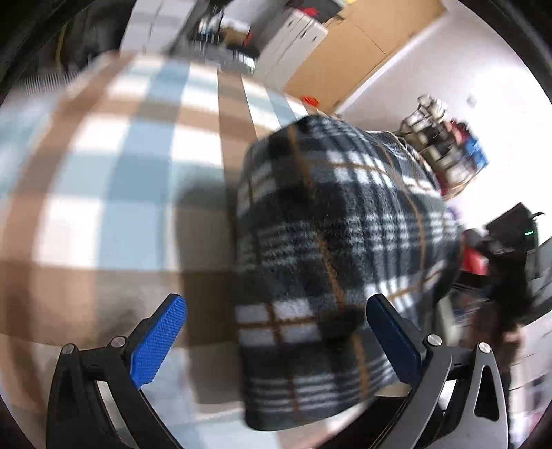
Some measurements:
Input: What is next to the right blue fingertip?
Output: The dark plaid cloth is next to the right blue fingertip.
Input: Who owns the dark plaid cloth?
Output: Can't tell from the photo.
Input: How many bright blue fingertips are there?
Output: There are two bright blue fingertips.
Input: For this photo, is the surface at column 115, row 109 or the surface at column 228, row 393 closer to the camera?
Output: The surface at column 228, row 393.
